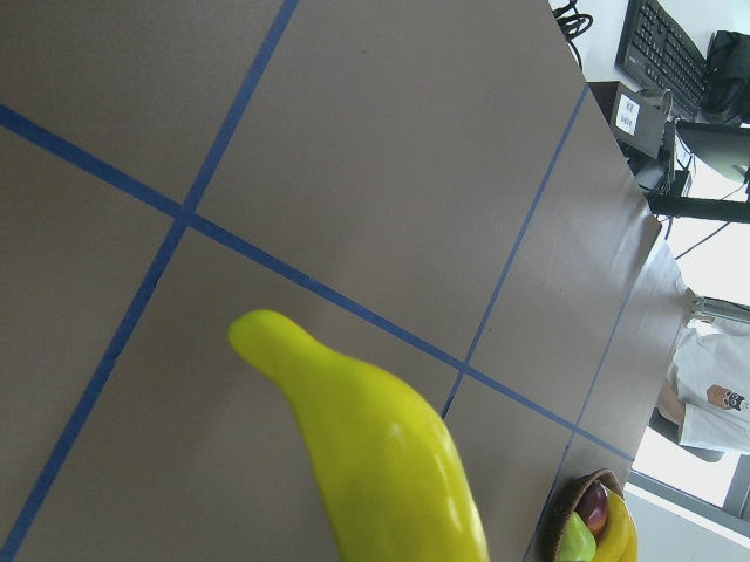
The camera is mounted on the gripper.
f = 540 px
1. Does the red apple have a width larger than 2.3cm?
yes
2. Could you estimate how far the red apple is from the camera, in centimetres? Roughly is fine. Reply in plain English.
92cm.
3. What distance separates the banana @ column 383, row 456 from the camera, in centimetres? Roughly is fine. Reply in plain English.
About 11cm from the camera.
